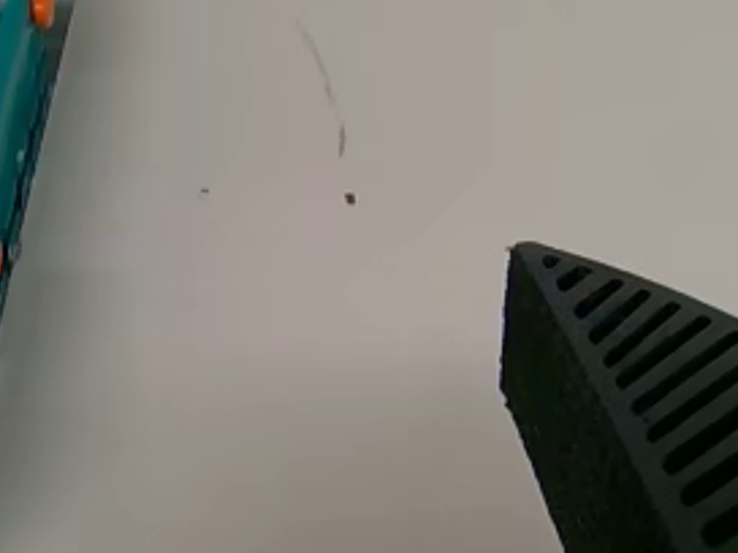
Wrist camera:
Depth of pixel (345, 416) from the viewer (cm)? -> 36.2 cm
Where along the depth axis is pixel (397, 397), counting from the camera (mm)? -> 368 mm
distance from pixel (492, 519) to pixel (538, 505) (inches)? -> 0.6 in
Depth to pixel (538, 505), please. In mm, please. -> 340 mm
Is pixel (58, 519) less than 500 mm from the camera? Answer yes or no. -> Yes
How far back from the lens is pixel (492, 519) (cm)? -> 33.7 cm
